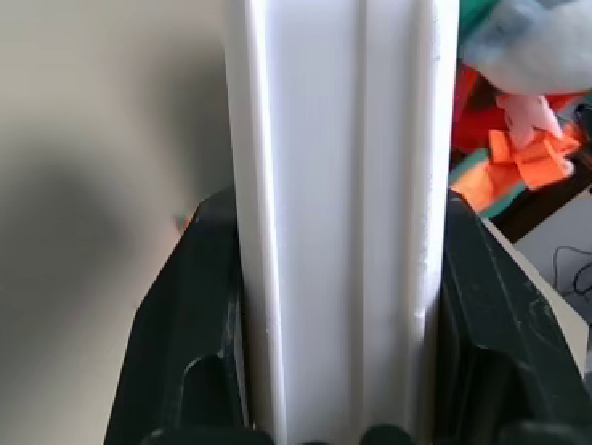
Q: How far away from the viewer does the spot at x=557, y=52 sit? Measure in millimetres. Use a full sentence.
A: The range from the camera to the spot at x=557, y=52 is 295 millimetres.
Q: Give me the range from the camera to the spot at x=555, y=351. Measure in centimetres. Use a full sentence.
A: The estimated depth of the spot at x=555, y=351 from the camera is 7.7 centimetres.
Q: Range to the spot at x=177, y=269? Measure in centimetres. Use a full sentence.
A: The range from the camera to the spot at x=177, y=269 is 9.1 centimetres.
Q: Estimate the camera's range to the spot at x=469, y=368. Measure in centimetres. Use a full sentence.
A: The spot at x=469, y=368 has a depth from the camera of 8.0 centimetres.
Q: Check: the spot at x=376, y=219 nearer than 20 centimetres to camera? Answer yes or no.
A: Yes.
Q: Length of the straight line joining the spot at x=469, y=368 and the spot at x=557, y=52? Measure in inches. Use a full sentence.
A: The distance from the spot at x=469, y=368 to the spot at x=557, y=52 is 10.2 inches.
